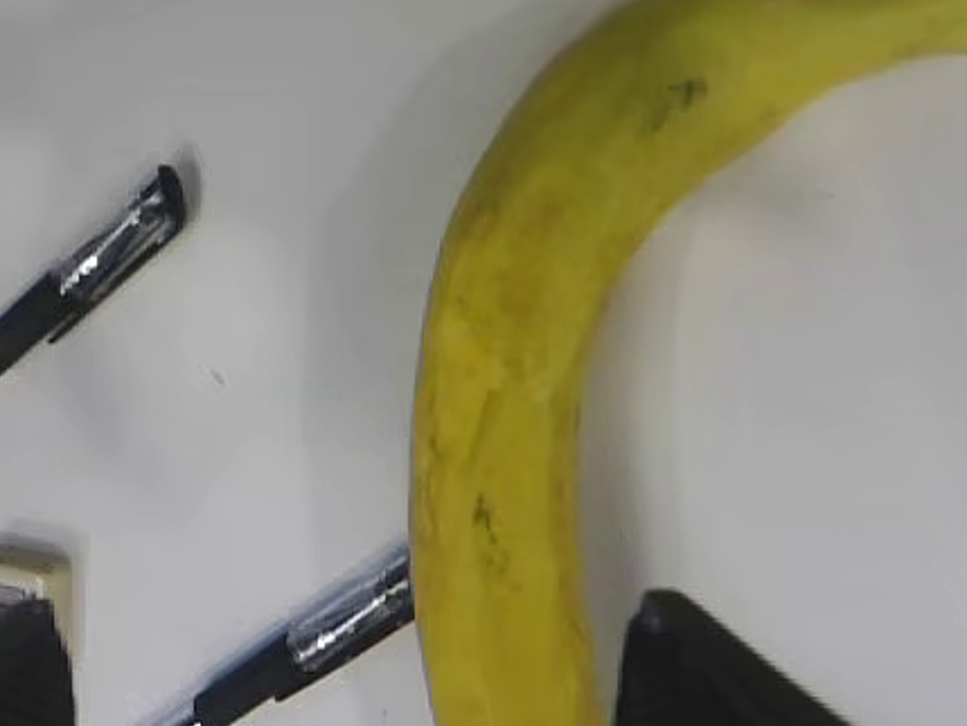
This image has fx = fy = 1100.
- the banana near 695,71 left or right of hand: right
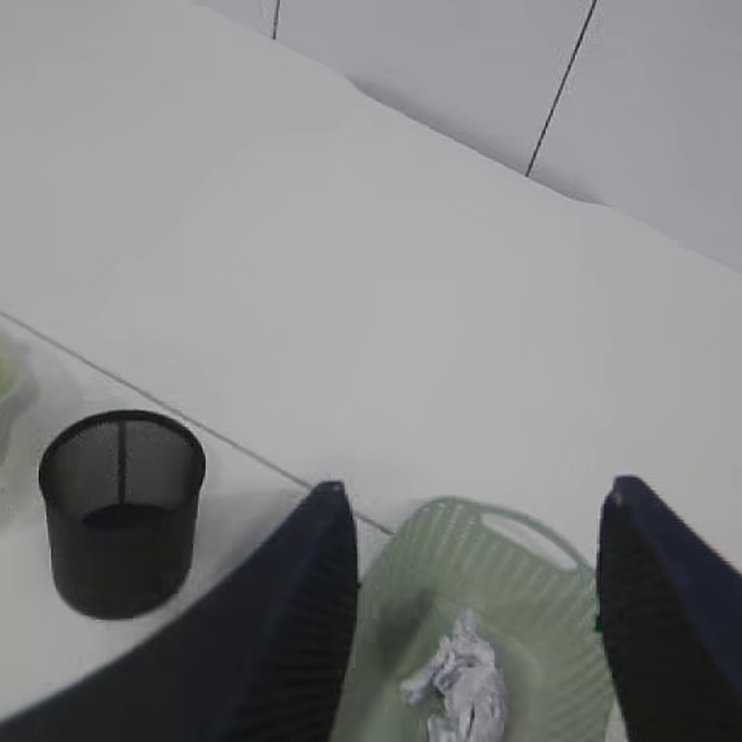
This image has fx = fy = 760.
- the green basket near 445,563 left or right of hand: left
